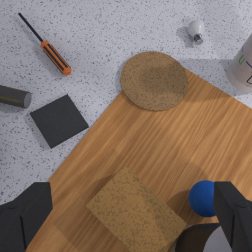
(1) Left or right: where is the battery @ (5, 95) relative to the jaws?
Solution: left
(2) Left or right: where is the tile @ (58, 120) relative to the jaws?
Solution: left
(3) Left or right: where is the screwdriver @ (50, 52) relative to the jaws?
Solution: left
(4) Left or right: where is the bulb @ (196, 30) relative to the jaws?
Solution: right
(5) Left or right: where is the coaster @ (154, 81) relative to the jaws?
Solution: right
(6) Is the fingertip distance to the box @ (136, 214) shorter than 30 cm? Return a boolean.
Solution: true
